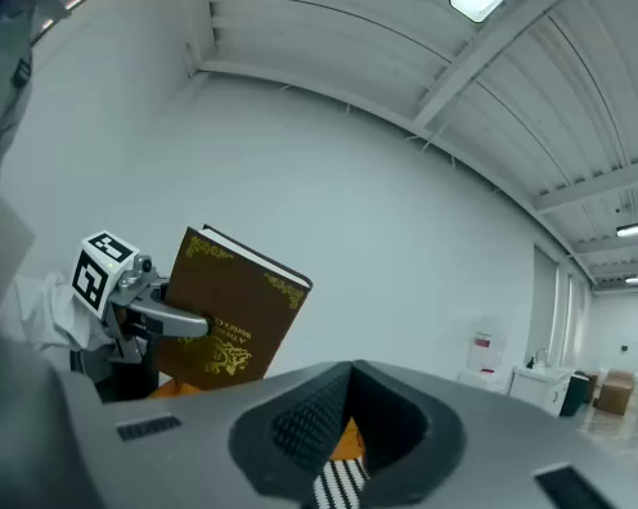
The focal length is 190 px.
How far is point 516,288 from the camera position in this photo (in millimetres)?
1422

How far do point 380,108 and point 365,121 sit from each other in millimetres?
180

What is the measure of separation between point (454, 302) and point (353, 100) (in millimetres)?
1788

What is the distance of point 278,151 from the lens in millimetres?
1270

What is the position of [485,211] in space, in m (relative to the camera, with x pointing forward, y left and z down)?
(1.485, -1.628, -0.459)

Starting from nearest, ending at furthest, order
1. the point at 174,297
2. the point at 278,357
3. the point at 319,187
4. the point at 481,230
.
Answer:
the point at 174,297
the point at 278,357
the point at 319,187
the point at 481,230

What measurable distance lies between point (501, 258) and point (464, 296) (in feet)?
2.281

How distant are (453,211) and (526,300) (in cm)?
150.4

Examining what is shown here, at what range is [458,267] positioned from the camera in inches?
52.54

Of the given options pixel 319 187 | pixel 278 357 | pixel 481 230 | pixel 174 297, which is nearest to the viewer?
pixel 174 297

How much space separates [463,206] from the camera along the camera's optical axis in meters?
1.439

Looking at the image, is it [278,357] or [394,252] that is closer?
[278,357]

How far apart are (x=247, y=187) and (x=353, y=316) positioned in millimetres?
1061

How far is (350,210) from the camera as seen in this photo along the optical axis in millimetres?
1270

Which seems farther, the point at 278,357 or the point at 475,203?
the point at 475,203

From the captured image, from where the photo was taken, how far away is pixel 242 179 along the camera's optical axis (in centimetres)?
120.8

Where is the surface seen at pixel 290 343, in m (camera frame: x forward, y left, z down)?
(1.085, 0.181, 0.524)

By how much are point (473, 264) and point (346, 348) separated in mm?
1315

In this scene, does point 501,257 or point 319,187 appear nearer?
point 319,187

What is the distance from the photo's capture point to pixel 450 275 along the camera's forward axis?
1311mm

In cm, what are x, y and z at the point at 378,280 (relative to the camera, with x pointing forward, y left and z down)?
(122.1, -39.1, 17.3)

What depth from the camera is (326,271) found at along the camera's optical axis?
1183 millimetres

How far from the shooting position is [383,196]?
1.324 metres
